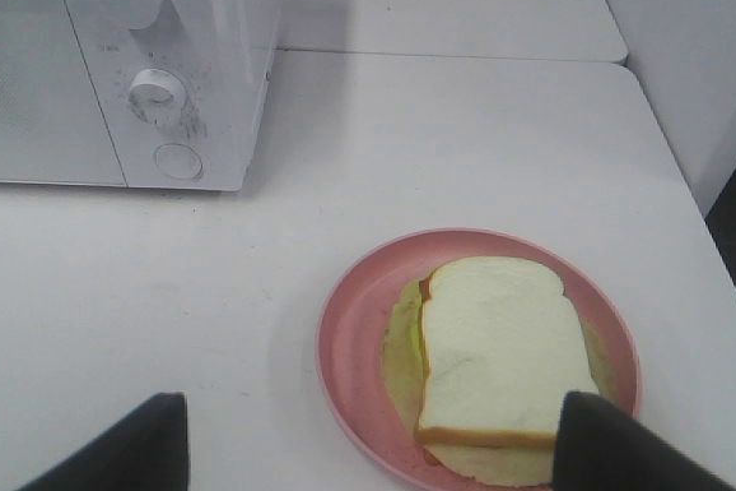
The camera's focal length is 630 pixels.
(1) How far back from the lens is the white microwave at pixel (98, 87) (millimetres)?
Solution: 449
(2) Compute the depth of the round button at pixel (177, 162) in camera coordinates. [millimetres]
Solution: 498
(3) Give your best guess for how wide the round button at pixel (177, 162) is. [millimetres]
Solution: 36
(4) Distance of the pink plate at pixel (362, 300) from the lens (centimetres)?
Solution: 46.1
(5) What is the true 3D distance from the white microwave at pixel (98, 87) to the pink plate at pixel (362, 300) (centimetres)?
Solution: 23.8
